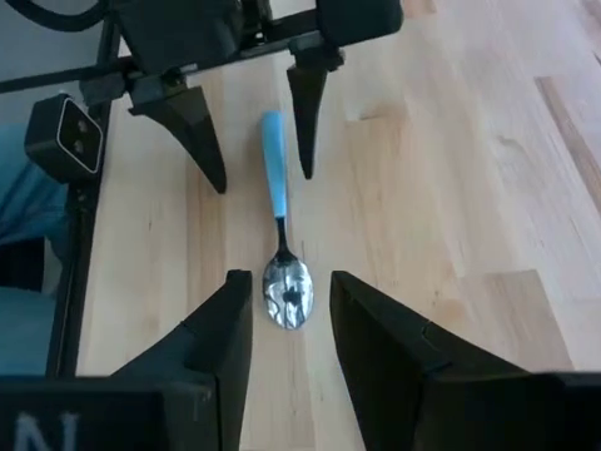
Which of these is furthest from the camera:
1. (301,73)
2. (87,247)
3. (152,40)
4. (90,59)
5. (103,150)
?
(90,59)

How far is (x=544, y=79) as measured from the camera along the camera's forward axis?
0.968 ft

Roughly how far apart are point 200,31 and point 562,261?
0.739 feet

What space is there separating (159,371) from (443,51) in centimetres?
32.5

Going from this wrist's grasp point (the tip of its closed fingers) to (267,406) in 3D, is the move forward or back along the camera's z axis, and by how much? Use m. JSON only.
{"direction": "forward", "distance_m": 0.110}

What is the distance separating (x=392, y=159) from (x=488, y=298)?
104 millimetres

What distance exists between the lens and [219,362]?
62 millimetres

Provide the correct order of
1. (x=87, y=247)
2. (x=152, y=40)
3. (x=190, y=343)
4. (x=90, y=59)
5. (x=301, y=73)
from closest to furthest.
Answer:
1. (x=190, y=343)
2. (x=152, y=40)
3. (x=301, y=73)
4. (x=87, y=247)
5. (x=90, y=59)

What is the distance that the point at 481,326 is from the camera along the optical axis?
0.23 m

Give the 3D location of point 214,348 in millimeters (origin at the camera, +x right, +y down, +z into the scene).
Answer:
(-14, 20, 65)

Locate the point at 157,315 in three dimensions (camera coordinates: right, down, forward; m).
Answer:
(-0.089, 0.056, 0.247)

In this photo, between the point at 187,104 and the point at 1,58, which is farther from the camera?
the point at 1,58

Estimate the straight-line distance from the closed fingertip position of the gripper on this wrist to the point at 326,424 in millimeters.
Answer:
136

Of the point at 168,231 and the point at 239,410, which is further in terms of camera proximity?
the point at 168,231

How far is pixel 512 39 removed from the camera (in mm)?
313

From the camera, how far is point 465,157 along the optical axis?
275 mm

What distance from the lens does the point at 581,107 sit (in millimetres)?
282

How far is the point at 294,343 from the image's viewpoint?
0.765ft

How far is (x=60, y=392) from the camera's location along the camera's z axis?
1.27 inches

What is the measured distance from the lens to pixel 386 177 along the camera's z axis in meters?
0.27

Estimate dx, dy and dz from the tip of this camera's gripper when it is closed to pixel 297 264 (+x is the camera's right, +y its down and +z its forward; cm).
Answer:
(-0.2, 0.6, 13.7)

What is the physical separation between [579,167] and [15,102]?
193.0 centimetres

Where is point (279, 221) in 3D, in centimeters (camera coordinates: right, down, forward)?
(-1.4, -0.3, 26.2)

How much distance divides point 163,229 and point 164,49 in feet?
0.43

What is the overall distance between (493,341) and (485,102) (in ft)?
0.53

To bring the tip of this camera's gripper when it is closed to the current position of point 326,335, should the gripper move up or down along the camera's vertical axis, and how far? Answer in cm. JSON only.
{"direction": "down", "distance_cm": 4.4}

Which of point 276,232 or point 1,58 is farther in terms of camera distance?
point 1,58
